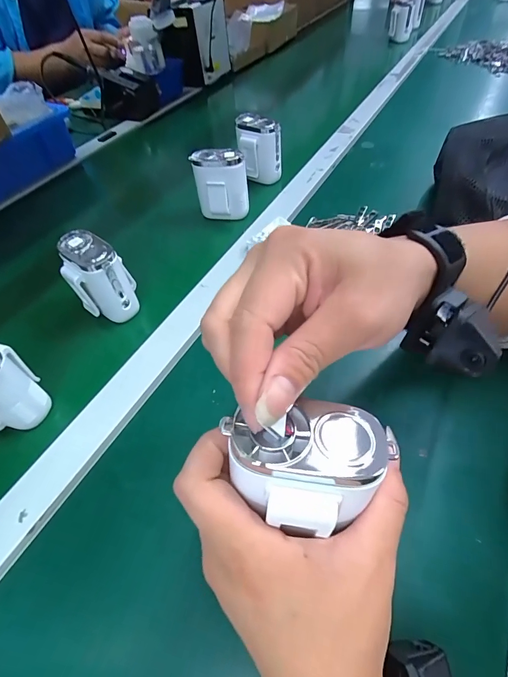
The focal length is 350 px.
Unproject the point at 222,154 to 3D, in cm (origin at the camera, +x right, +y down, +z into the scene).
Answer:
(-4.0, -23.4, 44.7)

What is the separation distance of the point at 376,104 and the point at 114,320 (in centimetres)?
69.5

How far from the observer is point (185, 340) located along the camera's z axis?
0.361 m

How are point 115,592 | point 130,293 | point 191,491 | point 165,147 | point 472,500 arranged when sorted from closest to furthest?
point 191,491, point 115,592, point 472,500, point 130,293, point 165,147

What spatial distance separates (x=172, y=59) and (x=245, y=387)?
94.2 cm

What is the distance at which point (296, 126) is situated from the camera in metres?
1.263

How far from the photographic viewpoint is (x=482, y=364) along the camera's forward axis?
6.85 inches

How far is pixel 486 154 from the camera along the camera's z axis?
1.378 ft

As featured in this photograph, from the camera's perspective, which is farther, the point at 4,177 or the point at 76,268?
the point at 4,177

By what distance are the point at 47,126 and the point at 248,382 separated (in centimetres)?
67.3

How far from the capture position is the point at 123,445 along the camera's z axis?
11.58 inches

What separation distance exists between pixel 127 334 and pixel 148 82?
0.622m

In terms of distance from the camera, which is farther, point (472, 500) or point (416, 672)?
point (472, 500)

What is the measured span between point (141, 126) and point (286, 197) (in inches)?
18.97

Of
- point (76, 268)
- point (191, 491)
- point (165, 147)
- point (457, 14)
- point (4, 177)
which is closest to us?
point (191, 491)

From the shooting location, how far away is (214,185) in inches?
17.86

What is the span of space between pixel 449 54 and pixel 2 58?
110.7cm

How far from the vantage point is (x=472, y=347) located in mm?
175

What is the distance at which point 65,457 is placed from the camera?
29.0 centimetres

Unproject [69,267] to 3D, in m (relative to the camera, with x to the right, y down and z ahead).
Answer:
(-0.179, -0.069, 0.342)

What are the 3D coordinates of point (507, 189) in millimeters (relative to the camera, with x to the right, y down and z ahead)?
(283, -166, 391)

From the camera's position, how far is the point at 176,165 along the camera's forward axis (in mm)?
870

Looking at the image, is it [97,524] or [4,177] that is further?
[4,177]
